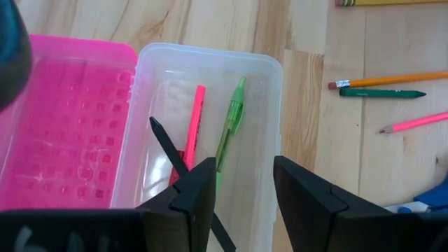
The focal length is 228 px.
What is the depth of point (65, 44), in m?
0.221
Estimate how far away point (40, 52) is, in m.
0.233
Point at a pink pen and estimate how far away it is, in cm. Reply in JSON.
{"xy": [194, 122], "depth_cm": 21.9}
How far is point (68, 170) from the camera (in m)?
0.218
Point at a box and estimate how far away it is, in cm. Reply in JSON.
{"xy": [209, 133], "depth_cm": 22.5}
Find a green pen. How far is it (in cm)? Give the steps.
Pixel: (229, 129)
Edges: (217, 179), (245, 77)
Span in the image = √((245 − 217)² + (179 − 77)²) = 106 px
Actual span ≈ 10.6 cm
Distance from the camera = focal length × actual span ÷ span in the image = 228 × 10.6 ÷ 106 = 22.8 cm
